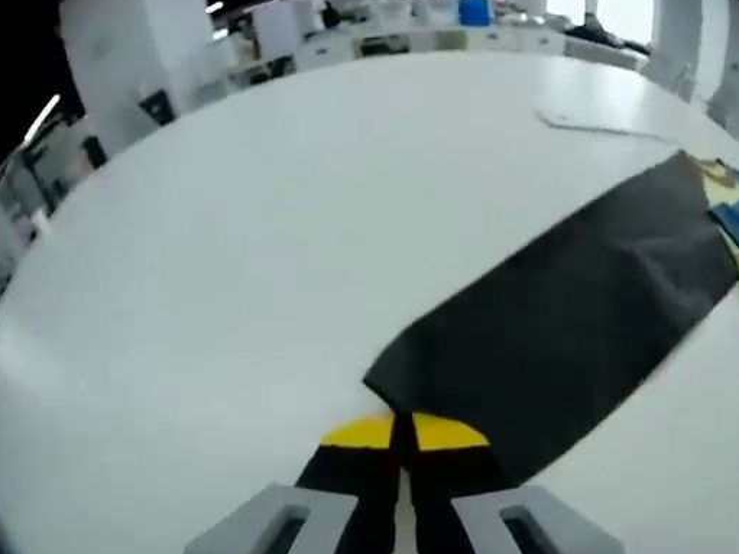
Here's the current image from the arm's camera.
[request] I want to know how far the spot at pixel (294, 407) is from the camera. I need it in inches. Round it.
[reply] It's roughly 5 in from the lens.
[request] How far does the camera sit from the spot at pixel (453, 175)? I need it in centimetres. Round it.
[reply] About 23 cm.
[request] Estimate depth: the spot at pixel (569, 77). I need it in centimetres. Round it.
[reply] It's 45 cm away.
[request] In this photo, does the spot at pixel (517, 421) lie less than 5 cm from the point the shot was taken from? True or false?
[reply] false
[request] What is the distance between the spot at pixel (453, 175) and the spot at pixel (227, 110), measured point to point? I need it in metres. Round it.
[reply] It comes to 0.64 m.
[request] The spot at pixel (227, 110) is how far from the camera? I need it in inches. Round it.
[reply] Its depth is about 24 in.
